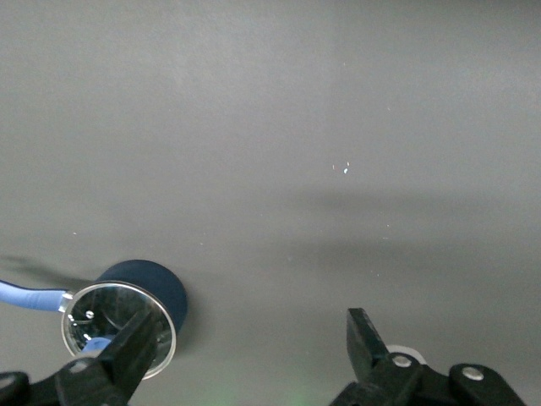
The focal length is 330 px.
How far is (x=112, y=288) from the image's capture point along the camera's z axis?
0.463 m

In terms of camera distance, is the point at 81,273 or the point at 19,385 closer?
the point at 19,385

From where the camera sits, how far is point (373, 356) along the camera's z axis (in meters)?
0.114

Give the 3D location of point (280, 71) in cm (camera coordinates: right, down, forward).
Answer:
(1.0, -18.8, 45.5)

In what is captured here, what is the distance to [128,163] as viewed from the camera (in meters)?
0.499

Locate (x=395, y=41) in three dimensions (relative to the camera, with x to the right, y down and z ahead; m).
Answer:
(0.165, -0.223, 0.439)

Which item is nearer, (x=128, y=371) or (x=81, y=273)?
(x=128, y=371)

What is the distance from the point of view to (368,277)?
53.9 cm

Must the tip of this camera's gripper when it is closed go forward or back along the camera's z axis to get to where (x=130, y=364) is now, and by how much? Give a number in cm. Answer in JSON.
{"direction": "back", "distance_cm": 3.9}

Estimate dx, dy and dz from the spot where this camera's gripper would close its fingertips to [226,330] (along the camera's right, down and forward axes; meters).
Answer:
(-0.071, 0.156, 0.413)

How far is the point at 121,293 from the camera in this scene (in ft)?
1.530

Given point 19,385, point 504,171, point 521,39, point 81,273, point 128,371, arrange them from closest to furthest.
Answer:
point 19,385, point 128,371, point 521,39, point 504,171, point 81,273

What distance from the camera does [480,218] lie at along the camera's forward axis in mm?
504

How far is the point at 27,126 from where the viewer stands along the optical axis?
48.8 cm

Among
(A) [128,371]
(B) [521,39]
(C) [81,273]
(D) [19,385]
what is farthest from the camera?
(C) [81,273]

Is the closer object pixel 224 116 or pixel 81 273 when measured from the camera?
pixel 224 116

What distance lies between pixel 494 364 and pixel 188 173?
0.625 metres

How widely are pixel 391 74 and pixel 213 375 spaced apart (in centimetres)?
58.8

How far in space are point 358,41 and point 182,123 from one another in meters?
0.272

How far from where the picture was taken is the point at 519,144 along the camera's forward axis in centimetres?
47.0

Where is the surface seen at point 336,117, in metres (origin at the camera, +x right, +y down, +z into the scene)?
(0.090, -0.127, 0.469)

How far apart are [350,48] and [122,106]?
333 millimetres

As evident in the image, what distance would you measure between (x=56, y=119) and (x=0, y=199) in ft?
0.553

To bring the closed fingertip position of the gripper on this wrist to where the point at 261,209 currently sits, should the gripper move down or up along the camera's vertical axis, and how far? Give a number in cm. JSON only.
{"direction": "up", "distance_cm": 5.8}

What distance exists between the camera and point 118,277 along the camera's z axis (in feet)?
1.610

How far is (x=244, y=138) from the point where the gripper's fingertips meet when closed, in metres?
0.358

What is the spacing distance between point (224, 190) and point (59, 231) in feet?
0.935
